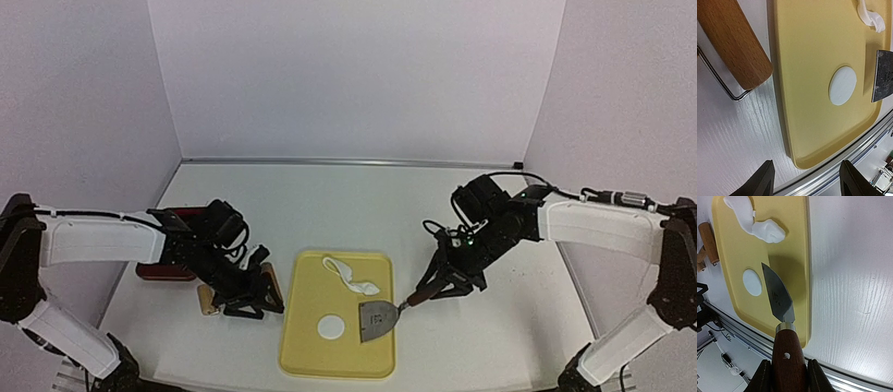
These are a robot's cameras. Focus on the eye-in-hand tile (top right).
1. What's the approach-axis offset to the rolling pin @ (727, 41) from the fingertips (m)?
0.016 m more.
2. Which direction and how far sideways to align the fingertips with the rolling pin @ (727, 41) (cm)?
It's 5.1 cm to the left.
